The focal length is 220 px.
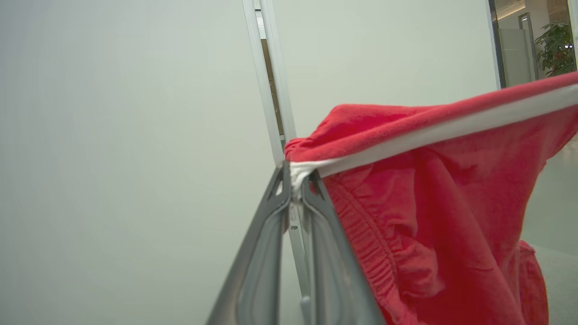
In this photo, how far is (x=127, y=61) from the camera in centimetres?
55.1

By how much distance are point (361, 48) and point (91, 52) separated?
780 mm

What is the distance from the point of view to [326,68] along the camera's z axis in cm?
70.8

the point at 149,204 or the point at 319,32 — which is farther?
the point at 319,32

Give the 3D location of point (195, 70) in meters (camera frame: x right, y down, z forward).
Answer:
(-0.250, -0.230, 0.592)

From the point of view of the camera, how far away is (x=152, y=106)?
566 mm

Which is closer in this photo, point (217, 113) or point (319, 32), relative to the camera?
point (217, 113)

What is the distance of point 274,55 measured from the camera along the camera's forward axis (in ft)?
2.189

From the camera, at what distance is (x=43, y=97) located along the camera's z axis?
1.654 ft

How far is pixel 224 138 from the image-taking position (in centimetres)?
61.1

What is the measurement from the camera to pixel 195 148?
0.591m

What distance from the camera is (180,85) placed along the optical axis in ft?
1.913

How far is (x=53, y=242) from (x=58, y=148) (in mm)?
231

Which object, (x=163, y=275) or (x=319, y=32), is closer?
(x=163, y=275)

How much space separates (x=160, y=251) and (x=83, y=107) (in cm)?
41.2

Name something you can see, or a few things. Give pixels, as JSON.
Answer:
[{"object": "garment", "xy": [429, 216]}]

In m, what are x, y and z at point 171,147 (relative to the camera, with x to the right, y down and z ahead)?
(-0.307, -0.021, 0.576)

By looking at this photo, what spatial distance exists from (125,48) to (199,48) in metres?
0.182
